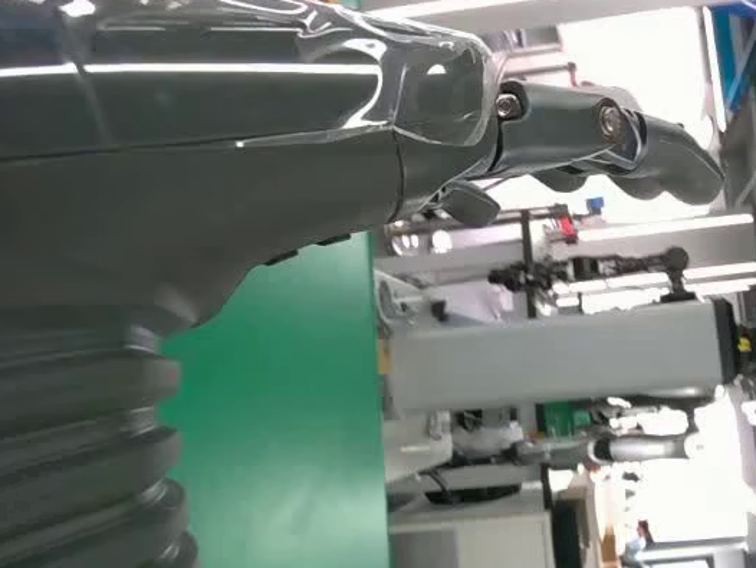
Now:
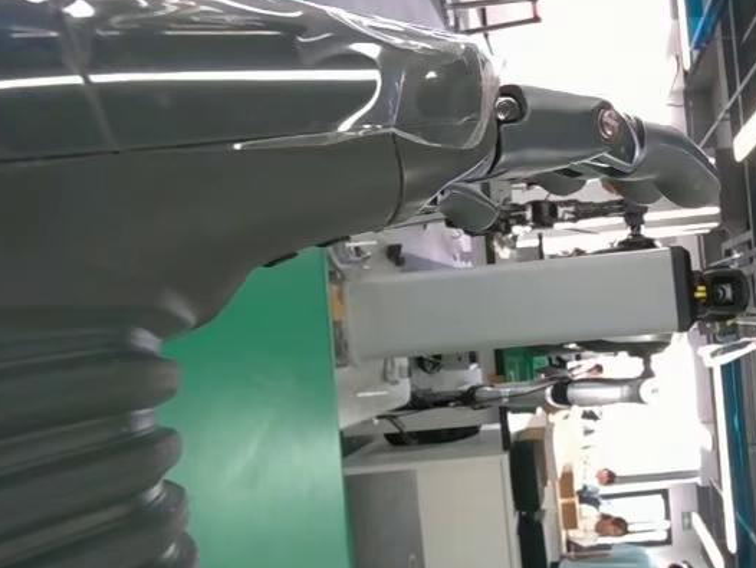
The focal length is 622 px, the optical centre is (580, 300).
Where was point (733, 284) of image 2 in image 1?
out of view
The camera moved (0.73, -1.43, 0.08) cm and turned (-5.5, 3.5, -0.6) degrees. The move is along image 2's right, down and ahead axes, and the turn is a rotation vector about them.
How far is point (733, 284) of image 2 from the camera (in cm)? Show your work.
In image 1: out of view, so can't triangulate
Estimated depth ≈ 197.1 cm
